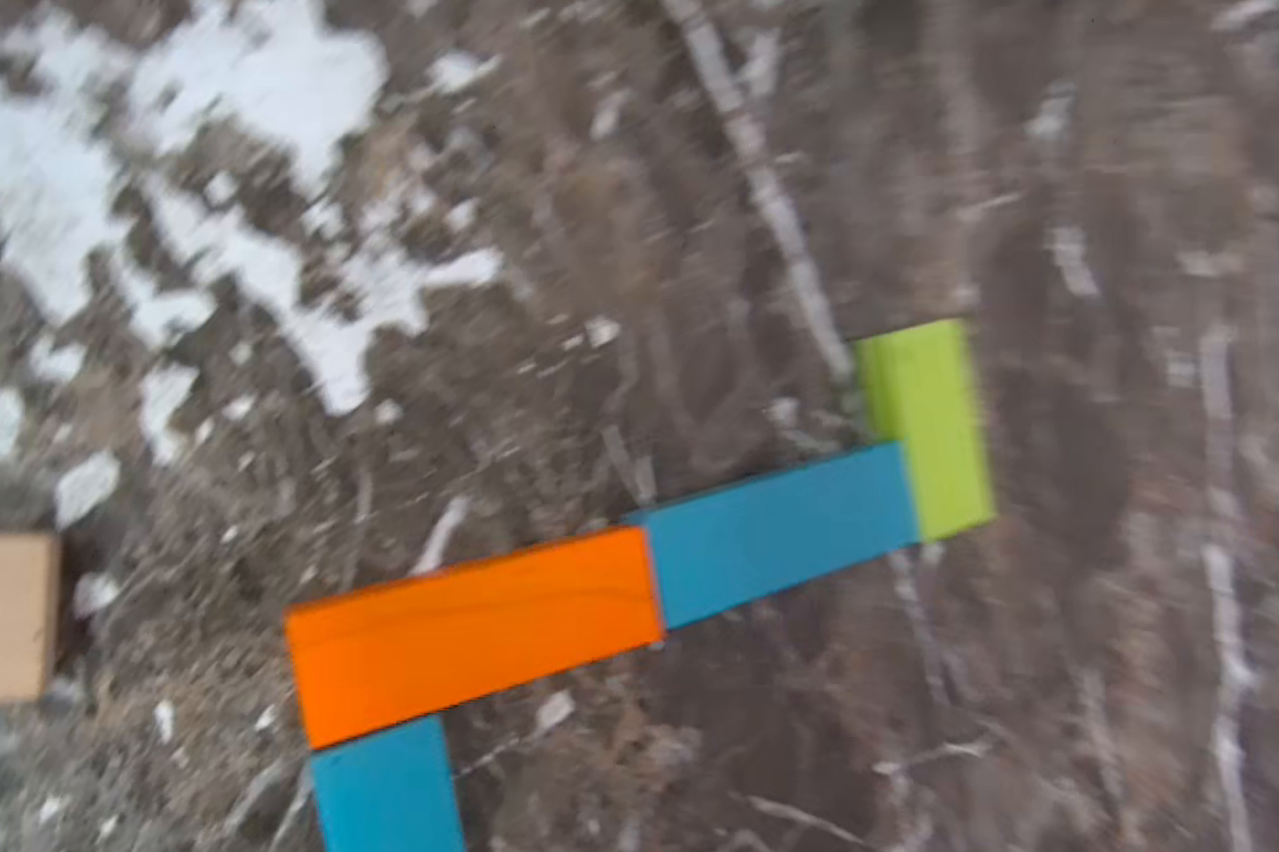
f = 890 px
longest side of the orange block at column 420, row 646 (cm): 9
